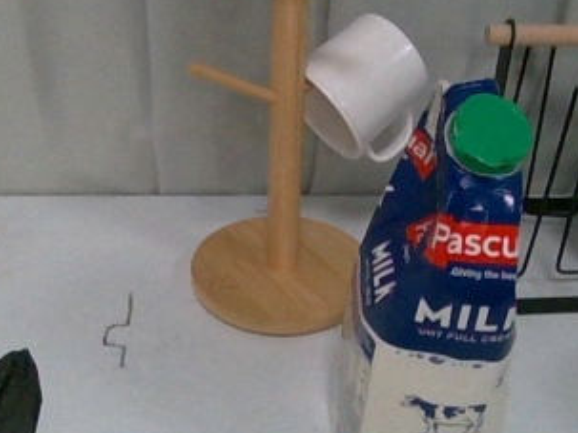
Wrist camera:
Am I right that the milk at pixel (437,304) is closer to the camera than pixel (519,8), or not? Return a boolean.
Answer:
true
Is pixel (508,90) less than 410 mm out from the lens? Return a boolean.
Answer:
false
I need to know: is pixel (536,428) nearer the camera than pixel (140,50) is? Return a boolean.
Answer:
true
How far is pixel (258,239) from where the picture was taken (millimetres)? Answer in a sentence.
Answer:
I'd say 555 mm.
